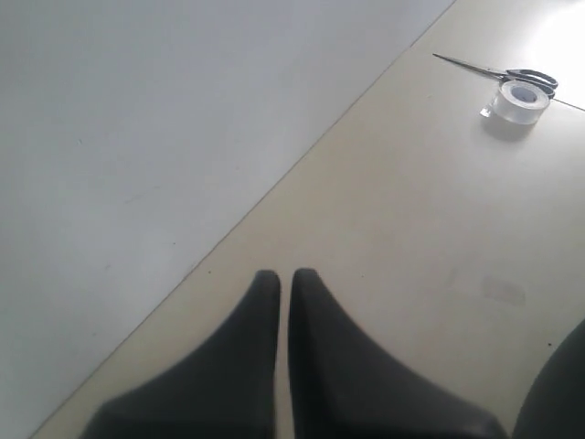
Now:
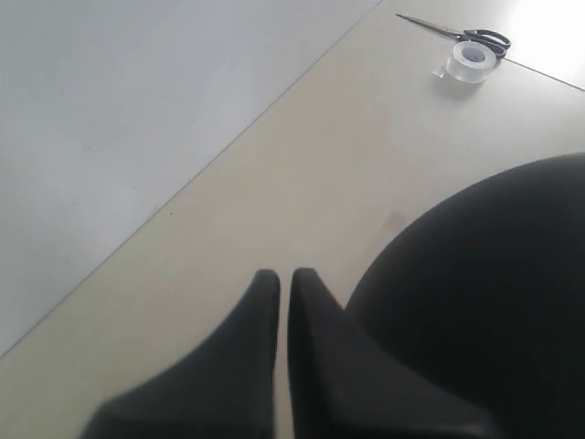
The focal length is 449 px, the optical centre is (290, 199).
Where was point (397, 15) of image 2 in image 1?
[433, 54]
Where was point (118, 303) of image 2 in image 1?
hidden
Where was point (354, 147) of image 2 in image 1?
[406, 194]
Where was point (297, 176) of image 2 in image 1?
[347, 227]
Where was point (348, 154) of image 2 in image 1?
[401, 201]
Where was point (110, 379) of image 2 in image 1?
out of view
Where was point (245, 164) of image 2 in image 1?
[287, 213]
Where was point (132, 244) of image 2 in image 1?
[165, 309]
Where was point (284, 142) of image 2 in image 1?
[329, 188]
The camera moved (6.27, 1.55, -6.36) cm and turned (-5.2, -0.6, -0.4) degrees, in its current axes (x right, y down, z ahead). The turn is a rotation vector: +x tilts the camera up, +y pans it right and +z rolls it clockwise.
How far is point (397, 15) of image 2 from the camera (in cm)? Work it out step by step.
Match in image 1: (433, 54)
Lens distortion: small
With the camera's turn undone = (433, 54) rotated by (5.2, 0.6, 0.4) degrees = (444, 8)
Disparity in x = 444 - 397 = 47 px
Pixels from centre = 444 - 290 = 154 px
Depth = (focal length * move right - pixels from centre * move ahead) / disparity = (449 * 6.27 - 154 * (-6.36)) / 47 = (2815.23 - (-979.44)) / 47 = 3794.67 / 47 = 80.7 cm
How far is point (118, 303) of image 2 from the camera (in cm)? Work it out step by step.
Match in image 1: hidden, so can't triangulate
Depth by eye ≈ 48.9 cm
